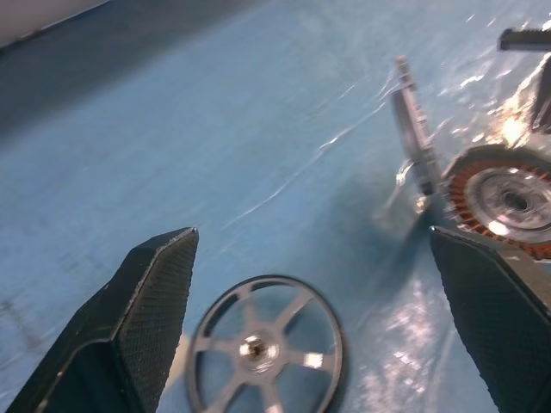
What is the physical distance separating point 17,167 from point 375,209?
12.07 inches

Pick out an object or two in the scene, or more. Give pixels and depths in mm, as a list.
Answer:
- spoked rotor (265, 347): 184 mm

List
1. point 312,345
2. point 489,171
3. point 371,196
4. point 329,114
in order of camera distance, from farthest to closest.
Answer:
point 329,114, point 371,196, point 489,171, point 312,345

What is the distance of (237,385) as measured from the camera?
0.571 ft

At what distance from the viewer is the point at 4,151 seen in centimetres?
30.9

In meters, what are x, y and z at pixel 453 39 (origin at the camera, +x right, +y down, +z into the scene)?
(0.207, -0.199, 0.381)

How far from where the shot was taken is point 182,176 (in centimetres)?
27.3

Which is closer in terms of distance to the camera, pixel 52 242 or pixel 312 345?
pixel 312 345

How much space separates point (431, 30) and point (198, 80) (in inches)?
11.19

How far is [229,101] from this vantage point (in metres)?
0.34

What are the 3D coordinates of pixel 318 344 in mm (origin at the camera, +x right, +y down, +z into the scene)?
(25, 73, 183)

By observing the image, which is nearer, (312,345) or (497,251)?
(497,251)

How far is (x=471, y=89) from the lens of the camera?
0.32 metres

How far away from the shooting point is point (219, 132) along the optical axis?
30.5 cm

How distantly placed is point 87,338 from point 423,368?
0.17m

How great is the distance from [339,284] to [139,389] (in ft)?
0.51

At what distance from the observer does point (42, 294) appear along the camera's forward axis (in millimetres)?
215

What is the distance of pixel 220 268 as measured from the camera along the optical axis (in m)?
0.22
